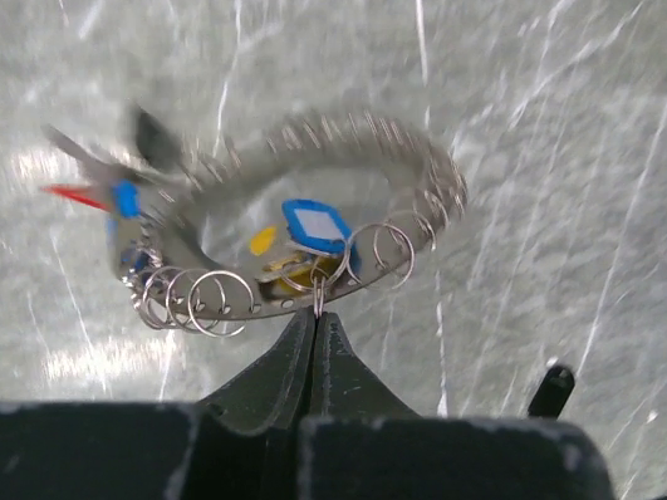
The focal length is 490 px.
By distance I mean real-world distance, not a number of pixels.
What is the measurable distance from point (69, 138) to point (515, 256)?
0.929 ft

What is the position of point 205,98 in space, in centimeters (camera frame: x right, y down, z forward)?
(-7.3, -8.6, 28.1)

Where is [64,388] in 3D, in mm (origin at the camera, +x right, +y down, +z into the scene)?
(-156, 81, 284)

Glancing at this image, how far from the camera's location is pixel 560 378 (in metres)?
0.348

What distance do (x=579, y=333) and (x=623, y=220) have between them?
8.7cm

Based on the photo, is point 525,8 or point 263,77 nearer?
point 263,77

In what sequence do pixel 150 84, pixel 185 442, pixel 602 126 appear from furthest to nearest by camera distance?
pixel 602 126 > pixel 150 84 > pixel 185 442

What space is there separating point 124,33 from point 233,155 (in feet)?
0.280

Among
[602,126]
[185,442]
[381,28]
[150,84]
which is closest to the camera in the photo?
[185,442]

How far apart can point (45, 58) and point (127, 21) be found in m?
0.047

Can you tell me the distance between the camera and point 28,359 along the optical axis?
27.8 cm

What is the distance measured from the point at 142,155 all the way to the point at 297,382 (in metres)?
0.226

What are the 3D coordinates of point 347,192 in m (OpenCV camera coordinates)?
(0.009, -0.035, 0.304)

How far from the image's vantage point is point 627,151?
34.2 cm

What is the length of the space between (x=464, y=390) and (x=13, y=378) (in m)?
0.281

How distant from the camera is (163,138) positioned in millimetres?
279

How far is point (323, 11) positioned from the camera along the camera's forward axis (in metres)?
0.288

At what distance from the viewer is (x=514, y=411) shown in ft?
1.144

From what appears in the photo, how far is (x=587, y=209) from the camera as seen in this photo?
0.340m

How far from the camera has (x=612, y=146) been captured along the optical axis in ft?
1.111

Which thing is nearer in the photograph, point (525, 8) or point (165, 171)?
point (165, 171)

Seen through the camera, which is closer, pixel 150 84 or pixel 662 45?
pixel 150 84

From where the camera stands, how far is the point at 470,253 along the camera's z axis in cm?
32.6
